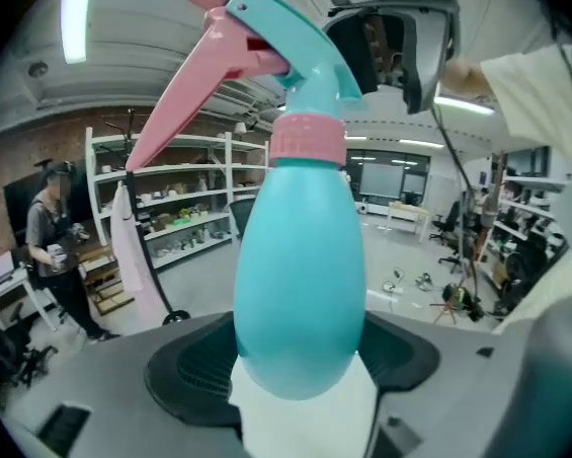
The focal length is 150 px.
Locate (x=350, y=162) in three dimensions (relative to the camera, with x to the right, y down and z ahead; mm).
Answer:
(2684, -2832, 5862)

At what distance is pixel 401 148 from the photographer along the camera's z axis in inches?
177.13

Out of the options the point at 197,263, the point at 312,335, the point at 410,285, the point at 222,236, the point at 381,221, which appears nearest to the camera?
the point at 312,335

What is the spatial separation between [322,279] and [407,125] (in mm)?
5084

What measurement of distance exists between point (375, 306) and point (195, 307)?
1.976 m

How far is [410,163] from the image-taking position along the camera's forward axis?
4.565 m

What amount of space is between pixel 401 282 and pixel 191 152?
13.551ft

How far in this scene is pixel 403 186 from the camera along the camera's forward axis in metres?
4.945

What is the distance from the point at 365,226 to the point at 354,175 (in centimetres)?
279.1

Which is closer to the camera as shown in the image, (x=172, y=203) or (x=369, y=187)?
(x=172, y=203)

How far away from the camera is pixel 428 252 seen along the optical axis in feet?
8.238

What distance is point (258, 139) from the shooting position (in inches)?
147.88

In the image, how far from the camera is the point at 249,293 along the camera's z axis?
0.198 ft

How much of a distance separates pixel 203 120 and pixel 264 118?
173.4 cm

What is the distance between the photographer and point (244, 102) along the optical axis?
240.4cm

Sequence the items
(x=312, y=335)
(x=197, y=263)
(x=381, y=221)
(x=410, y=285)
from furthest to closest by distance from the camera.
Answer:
(x=381, y=221), (x=197, y=263), (x=410, y=285), (x=312, y=335)

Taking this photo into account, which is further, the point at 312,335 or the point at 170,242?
the point at 170,242

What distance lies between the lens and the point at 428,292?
1463 mm

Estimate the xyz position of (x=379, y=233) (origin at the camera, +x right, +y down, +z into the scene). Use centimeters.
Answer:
(245.6, 9.9, 362.6)

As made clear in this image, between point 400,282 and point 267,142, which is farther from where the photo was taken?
point 267,142

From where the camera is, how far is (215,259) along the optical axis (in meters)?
2.401

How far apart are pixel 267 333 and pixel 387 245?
363.3 centimetres

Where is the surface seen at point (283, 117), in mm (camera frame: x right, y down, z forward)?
(-1, -46, 55)
